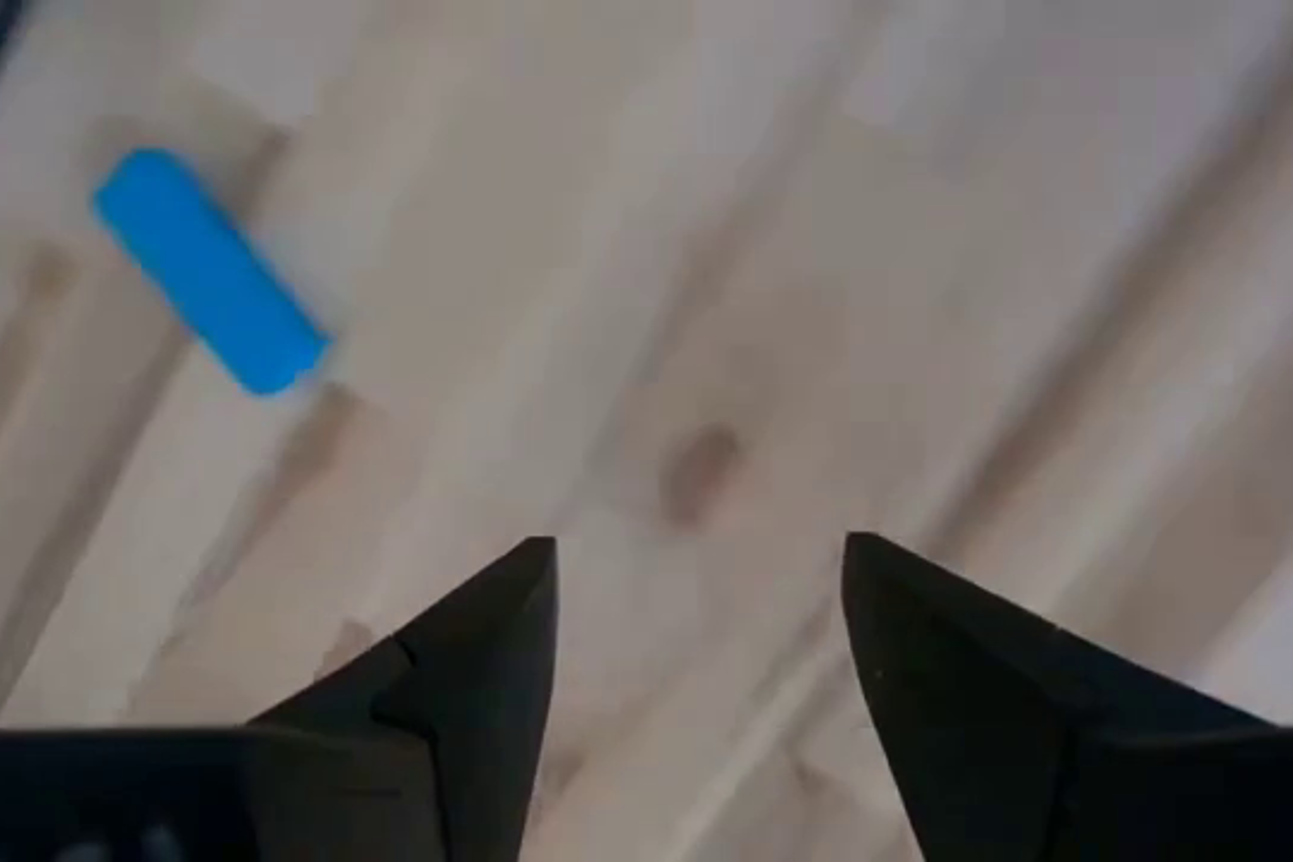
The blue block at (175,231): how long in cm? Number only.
8.0
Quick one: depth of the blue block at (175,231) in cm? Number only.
22.3
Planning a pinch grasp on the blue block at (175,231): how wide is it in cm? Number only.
2.8
